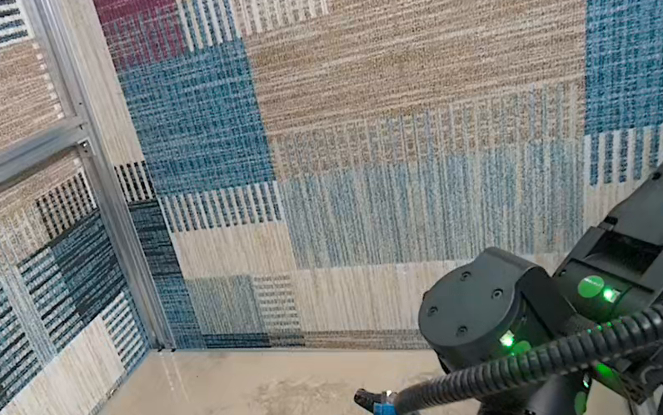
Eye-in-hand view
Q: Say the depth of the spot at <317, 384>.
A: 78.1 centimeters
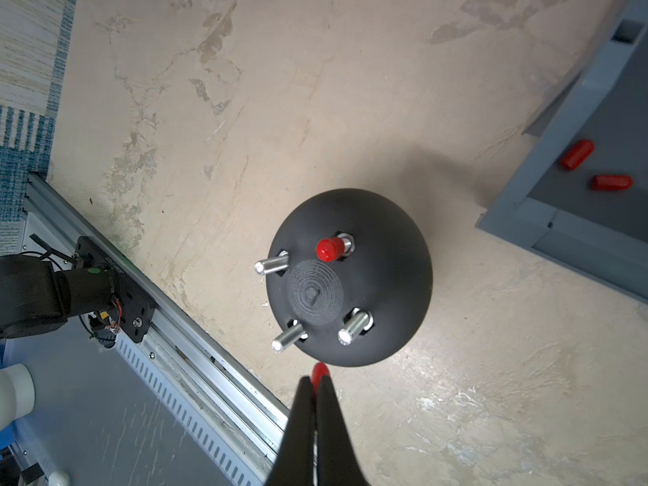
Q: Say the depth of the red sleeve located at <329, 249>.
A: 12.7 centimeters
